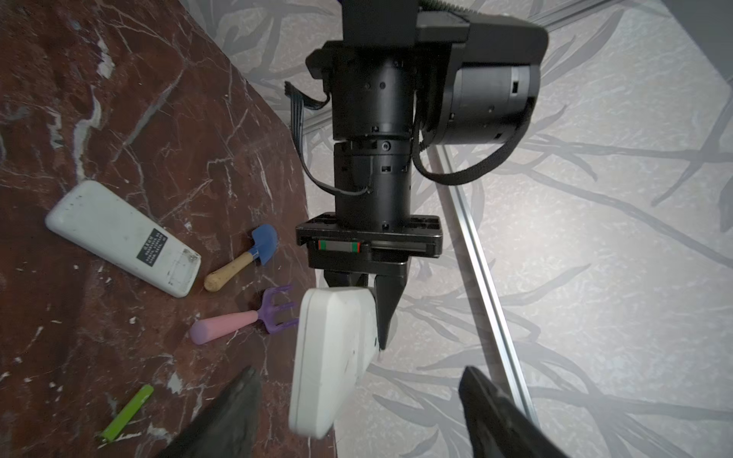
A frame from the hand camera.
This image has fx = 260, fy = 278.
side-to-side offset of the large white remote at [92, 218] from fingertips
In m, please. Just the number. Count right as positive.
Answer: -0.23
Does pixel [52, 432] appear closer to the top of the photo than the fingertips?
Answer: no
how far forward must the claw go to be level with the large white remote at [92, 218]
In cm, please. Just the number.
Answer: 15
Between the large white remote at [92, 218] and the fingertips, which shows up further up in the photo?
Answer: the large white remote at [92, 218]
